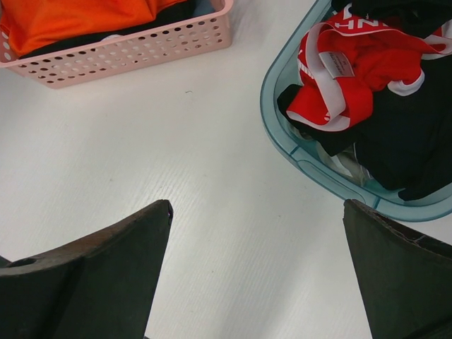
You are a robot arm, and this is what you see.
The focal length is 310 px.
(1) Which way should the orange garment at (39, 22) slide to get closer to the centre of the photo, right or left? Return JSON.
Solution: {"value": "right"}
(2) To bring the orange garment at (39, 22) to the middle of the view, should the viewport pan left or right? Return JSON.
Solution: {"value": "left"}
